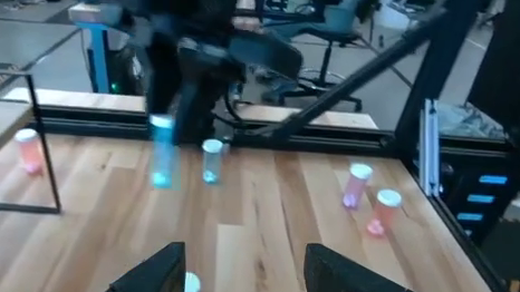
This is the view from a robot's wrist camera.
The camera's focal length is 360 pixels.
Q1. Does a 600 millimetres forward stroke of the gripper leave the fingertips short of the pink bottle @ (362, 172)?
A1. no

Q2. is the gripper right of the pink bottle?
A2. no

